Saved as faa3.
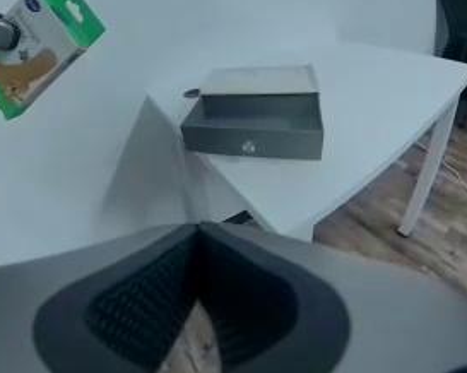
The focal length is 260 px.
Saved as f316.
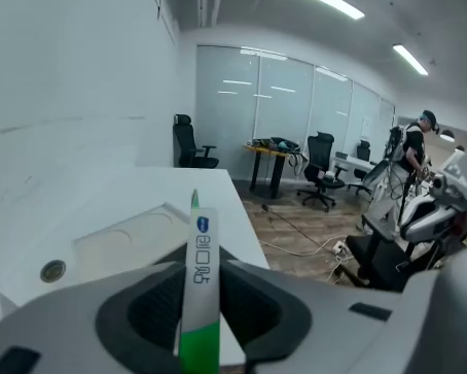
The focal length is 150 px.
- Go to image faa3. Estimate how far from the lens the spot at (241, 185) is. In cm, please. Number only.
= 38.8
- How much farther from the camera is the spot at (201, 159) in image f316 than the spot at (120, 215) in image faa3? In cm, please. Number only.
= 146.1
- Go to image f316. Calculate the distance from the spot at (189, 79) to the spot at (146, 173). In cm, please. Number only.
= 209.0
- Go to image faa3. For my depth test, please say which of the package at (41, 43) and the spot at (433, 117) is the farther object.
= spot at (433, 117)
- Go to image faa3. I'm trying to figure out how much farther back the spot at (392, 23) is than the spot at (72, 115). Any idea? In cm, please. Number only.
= 55.1
